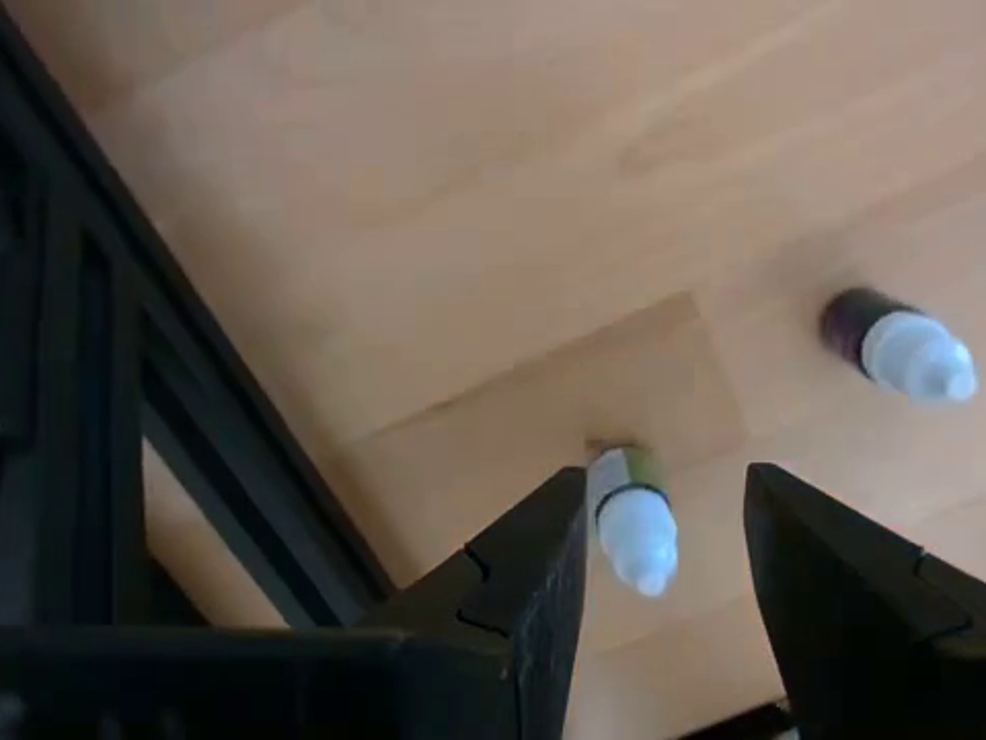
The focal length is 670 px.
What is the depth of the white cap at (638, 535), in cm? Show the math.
Physical size ≈ 2.5 cm
Opposite edges: (621, 494), (663, 592)
Size in pixels = √((663 - 621)² + (592 - 494)²) = 107 px
Depth = focal length × physical size / size in pixels = 670 × 2.5 / 107 = 15.7 cm
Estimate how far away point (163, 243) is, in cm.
14.2
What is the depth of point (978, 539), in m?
0.220
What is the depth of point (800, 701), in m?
0.082
